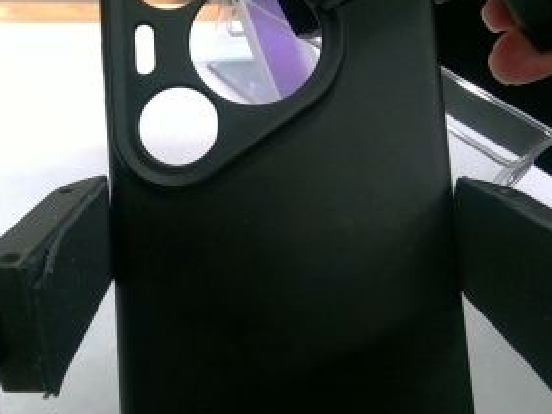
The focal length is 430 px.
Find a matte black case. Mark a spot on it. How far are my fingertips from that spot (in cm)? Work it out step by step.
Where the fingertips would meet: pixel (273, 203), depth ≈ 11.2 cm
Matte black case: pixel (291, 329), depth ≈ 8.5 cm
Ahead = object depth − fingertip depth = 8.5 − 11.2 = -2.7 cm
Right of the fingertips ≈ 0.1 cm
Down from the fingertips ≈ 2.5 cm
Distance = √(ahead² + right² + down²) = √((-2.7)² + 0.1² + 2.5²) = 3.7 cm
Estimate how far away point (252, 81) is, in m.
0.39
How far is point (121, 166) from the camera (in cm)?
9.1
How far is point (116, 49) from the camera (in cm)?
9.6
